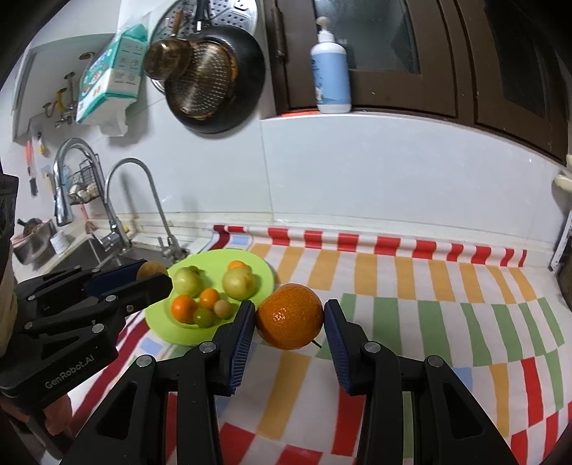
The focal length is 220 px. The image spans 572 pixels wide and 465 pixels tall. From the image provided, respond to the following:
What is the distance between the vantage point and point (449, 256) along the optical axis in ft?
1.11

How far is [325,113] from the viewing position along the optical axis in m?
0.32

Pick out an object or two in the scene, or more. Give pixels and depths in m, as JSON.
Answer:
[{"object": "bright checked cloth", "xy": [411, 286], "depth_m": 0.308}, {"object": "plate", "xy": [257, 265], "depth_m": 0.371}]

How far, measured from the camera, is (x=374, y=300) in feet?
0.98

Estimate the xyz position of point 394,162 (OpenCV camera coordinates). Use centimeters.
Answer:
(17.3, -13.7, 31.4)

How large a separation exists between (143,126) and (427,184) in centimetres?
64.4

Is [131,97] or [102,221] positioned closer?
[131,97]

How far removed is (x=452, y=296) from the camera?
273mm

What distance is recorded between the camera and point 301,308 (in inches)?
4.38

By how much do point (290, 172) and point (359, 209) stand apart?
5.57 inches

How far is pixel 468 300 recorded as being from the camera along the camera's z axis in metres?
0.26

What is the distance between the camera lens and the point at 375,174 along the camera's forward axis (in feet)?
1.11

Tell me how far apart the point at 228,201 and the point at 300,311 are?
0.40 m

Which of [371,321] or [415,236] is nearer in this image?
[371,321]

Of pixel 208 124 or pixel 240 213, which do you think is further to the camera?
pixel 240 213

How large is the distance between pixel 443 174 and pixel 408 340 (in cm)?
27.2

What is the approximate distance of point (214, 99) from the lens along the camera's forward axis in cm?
29.7

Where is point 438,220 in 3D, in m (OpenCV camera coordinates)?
(0.274, -0.048, 0.337)
